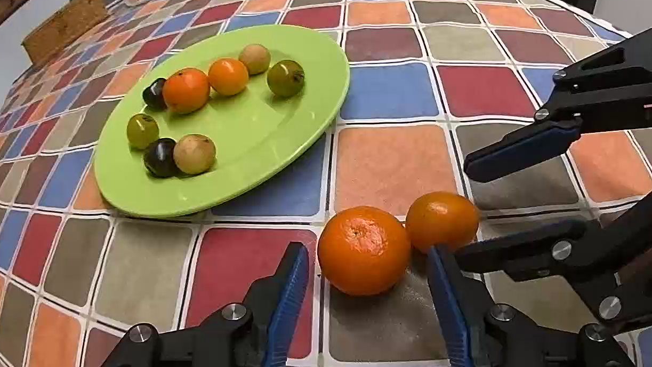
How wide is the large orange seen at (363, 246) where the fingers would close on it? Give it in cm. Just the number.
3.8
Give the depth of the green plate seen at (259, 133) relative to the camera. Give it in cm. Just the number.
21.4
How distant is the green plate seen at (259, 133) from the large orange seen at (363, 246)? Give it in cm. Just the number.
12.5
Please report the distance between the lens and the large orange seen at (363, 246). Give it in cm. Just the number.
12.7
